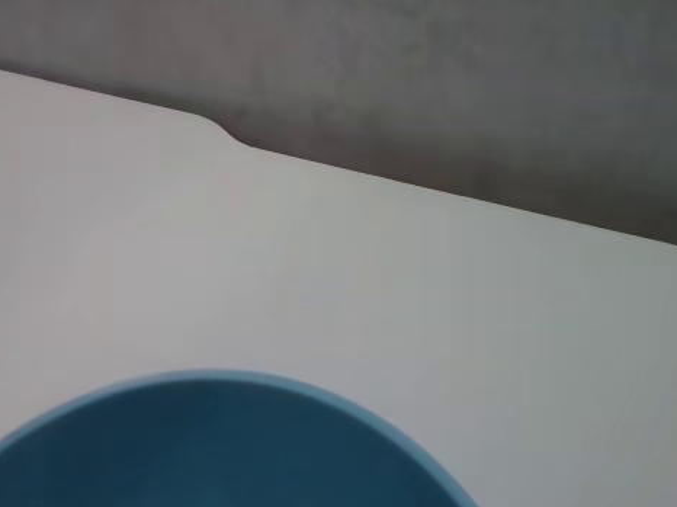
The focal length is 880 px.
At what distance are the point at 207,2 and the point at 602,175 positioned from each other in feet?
0.91

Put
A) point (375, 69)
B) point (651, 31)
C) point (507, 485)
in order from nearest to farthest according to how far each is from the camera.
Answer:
point (507, 485) < point (651, 31) < point (375, 69)

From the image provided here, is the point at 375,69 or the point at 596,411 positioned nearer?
the point at 596,411

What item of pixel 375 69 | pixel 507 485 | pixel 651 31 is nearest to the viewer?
pixel 507 485

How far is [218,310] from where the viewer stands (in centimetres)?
45.4

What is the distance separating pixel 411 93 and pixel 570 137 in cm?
10.1

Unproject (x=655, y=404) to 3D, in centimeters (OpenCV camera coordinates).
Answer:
(14.3, 6.8, 40.6)

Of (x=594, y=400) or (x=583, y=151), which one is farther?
(x=583, y=151)

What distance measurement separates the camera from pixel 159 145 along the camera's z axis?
1.949 feet

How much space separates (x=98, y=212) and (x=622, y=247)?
306 mm

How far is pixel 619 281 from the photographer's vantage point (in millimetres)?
479

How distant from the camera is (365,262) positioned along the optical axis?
49.0cm

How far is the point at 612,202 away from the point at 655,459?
0.21 m

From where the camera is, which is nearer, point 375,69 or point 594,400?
point 594,400

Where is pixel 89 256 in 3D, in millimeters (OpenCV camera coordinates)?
(-140, 2, 491)

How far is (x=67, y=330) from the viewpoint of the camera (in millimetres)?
439

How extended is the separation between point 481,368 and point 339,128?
0.24 m

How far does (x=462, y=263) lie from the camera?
489 millimetres

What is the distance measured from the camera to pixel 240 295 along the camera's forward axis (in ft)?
1.52

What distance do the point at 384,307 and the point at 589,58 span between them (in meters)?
0.18

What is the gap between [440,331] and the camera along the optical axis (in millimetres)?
443

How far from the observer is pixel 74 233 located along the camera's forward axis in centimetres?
51.0

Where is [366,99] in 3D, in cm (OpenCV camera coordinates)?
(1.9, -10.1, 57.6)
